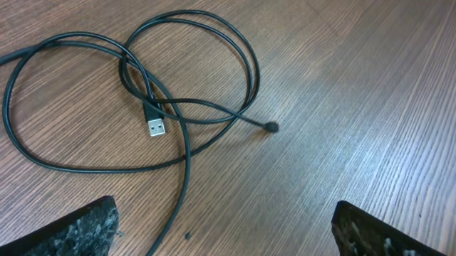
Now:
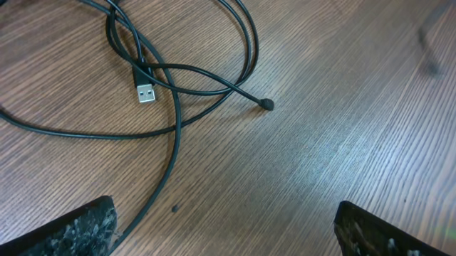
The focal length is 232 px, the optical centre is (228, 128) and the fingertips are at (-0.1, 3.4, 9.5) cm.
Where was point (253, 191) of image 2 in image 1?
[262, 215]
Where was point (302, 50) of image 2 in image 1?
[302, 73]
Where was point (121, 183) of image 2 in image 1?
[136, 213]
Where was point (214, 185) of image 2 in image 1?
[225, 211]
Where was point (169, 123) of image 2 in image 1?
[179, 153]
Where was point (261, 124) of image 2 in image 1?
[267, 147]
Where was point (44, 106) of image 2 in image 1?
[65, 145]
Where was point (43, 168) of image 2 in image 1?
[65, 203]
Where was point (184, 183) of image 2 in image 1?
[196, 211]
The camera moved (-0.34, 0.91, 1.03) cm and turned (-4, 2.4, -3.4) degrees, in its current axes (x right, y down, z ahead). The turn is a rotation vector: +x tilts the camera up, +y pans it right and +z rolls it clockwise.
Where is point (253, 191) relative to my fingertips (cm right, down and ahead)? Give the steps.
Match in image 1: (262, 215)
Lens distortion: small
With the camera's turn undone = (262, 215) rotated by (4, -2.4, 3.4) degrees = (247, 198)
Disparity in y = 198 − 191 = 7 px, too small to triangulate
Estimated depth ≈ 19.9 cm
Right of the camera = (x − centre x) × depth / focal length = (253 − 228) × 19.9 / 232 = 2.1 cm
Down from the camera = (y − centre y) × depth / focal length = (191 − 128) × 19.9 / 232 = 5.4 cm
From the fingertips = (right, down, depth) − fingertips = (2.1, 5.4, 19.9) − (-0.1, 3.4, 9.5) = (2.2, 2.0, 10.4) cm
Between the fingers? no
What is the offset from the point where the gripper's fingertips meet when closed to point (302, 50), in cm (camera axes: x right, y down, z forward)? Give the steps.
Match in image 1: (302, 73)
Lens distortion: small
With the camera's turn undone = (302, 73) rotated by (4, -2.4, 3.4) degrees = (296, 61)
Disparity in y = 61 − 50 = 11 px
Pixels from centre = 61 − 128 = -67 px
Depth = (focal length × move down − pixels from centre × move ahead) / disparity = (232 × 0.91 − (-67) × 1.03) / 11 = (211.12 − (-69.01)) / 11 = 280.13 / 11 = 25.5 cm
Right of the camera = (x − centre x) × depth / focal length = (302 − 228) × 25.5 / 232 = 8.1 cm
Down from the camera = (y − centre y) × depth / focal length = (50 − 128) × 25.5 / 232 = -8.6 cm
From the fingertips = (right, down, depth) − fingertips = (8.1, -8.6, 25.5) − (-0.1, 3.4, 9.5) = (8.2, -12.0, 16.0) cm
Between the fingers? no
